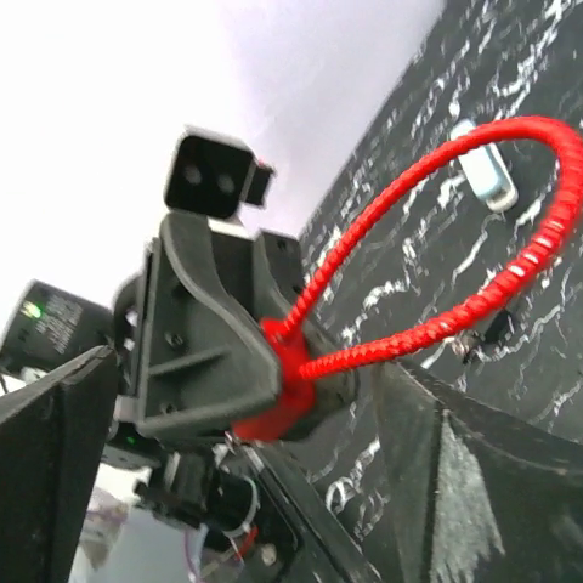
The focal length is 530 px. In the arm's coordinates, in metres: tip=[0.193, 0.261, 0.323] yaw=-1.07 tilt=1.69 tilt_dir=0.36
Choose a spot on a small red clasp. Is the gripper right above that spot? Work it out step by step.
Small red clasp: at (262, 428)
Where the gripper would land: (279, 380)
Error right in the picture: about -0.026 m
Error up in the picture: about 0.006 m (measured in the arm's xy plane; from this camera angle, the point appears below the landing spot)
Picture right, in the arm's axes = (cos(yaw), sin(yaw)) = (cos(-1.07), sin(-1.07)) = (0.480, -0.877)
Picture up, in the arm's axes = (-sin(yaw), cos(yaw)) = (0.877, 0.480)
Move = error right * picture right + error up * picture up = -0.026 * (0.480, -0.877) + 0.006 * (0.877, 0.480) = (-0.007, 0.026) m
Target = tip + move = (0.193, 0.261) + (-0.007, 0.026) = (0.186, 0.287) m
Distance to move = sqrt((-0.007)^2 + 0.026^2) = 0.027 m
Lined up (within 0.02 m)? 0.027 >= 0.02, so no
